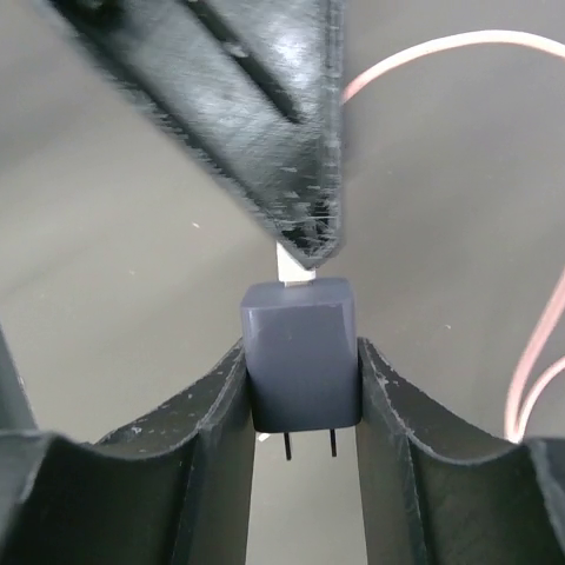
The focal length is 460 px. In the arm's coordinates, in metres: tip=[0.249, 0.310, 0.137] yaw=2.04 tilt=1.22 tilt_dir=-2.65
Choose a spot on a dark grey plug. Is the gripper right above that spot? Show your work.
Dark grey plug: pixel (300, 328)
Going straight down, the gripper lands at: (308, 348)
Gap right in the picture ≈ 0.000 m
Gap up in the picture ≈ 0.000 m
Picture right, in the arm's axes = (cos(yaw), sin(yaw)) = (cos(2.04), sin(2.04)) = (-0.452, 0.892)
Picture up, in the arm's axes = (-sin(yaw), cos(yaw)) = (-0.892, -0.452)
Move = gap right × picture right + gap up × picture up = 0.000 × (-0.452, 0.892) + 0.000 × (-0.892, -0.452) = (0.000, 0.000) m
Goal = tip + move = (0.249, 0.310) + (0.000, 0.000) = (0.249, 0.310) m
Length of the move = √(0.000² + 0.000²) = 0.000 m
Lined up (within 0.02 m)? 0.000 < 0.02, so yes
